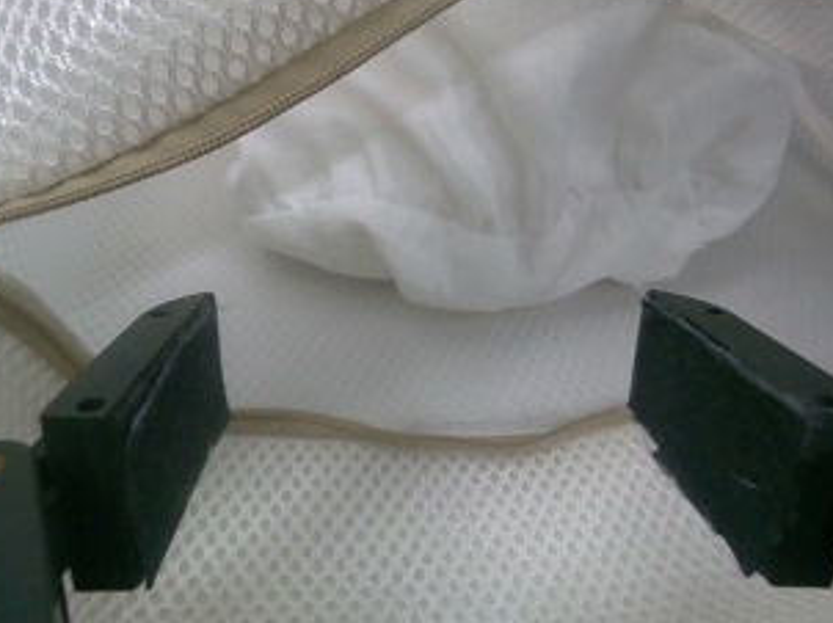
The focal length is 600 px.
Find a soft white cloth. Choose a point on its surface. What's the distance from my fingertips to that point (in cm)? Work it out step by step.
Where the fingertips would meet: pixel (420, 332), depth ≈ 11.4 cm
Soft white cloth: pixel (522, 164), depth ≈ 16.0 cm
Forward = object depth - fingertip depth = 16.0 - 11.4 = 4.6 cm
Right of the fingertips ≈ 3.1 cm
Down from the fingertips ≈ -4.2 cm
Distance = sqrt(forward^2 + right^2 + down^2) = sqrt(4.6^2 + 3.1^2 + (-4.2)^2) = 7.0 cm
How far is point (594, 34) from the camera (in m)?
0.163
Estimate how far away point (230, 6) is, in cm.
11.8
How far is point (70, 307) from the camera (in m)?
0.179
